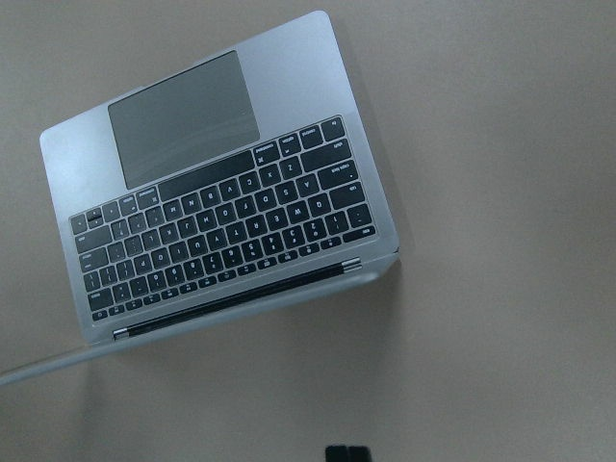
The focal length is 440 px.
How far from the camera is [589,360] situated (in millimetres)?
318

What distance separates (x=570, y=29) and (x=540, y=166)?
105 mm

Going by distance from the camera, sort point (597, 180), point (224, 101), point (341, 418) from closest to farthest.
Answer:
point (597, 180) < point (341, 418) < point (224, 101)

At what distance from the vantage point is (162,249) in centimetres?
39.7

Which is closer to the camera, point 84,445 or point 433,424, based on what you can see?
point 433,424

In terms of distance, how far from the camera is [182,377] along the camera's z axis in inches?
15.65

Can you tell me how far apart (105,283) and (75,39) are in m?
0.246

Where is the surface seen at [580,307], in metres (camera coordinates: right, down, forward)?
(0.197, 0.056, 0.321)

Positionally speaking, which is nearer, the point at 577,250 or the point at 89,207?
the point at 577,250

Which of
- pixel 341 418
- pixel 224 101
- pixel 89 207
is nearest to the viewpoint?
pixel 341 418

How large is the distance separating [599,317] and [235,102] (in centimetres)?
32.9

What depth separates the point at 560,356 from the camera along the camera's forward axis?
0.323 m

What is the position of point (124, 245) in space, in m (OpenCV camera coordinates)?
(-0.169, 0.015, 0.408)

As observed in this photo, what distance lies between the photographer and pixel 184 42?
0.412 metres

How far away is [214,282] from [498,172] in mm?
247

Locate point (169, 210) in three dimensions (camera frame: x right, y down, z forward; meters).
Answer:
(-0.124, -0.017, 0.396)

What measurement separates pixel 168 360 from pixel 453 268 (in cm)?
26.1

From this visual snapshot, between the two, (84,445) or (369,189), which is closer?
(369,189)

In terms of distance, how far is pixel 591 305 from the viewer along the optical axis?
0.320 m

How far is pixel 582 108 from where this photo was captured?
0.327 metres

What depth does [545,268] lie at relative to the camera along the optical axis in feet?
1.077

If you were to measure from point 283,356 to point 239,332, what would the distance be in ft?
0.145

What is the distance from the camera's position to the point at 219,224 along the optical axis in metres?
0.383
